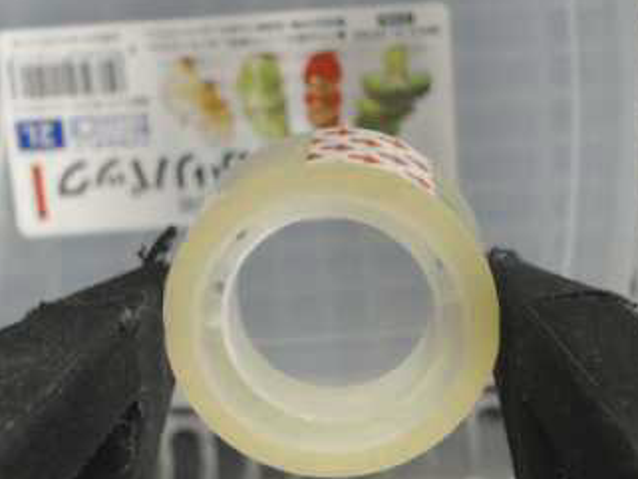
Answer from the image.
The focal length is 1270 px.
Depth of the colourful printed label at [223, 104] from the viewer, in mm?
About 322 mm.

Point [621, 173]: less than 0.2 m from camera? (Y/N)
N.

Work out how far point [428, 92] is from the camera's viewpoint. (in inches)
Looks like 12.6 in.

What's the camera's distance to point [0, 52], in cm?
The camera is 32.0 cm from point [0, 52].

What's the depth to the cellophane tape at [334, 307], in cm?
The depth is 33.4 cm.

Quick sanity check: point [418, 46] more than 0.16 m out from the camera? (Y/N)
Y.

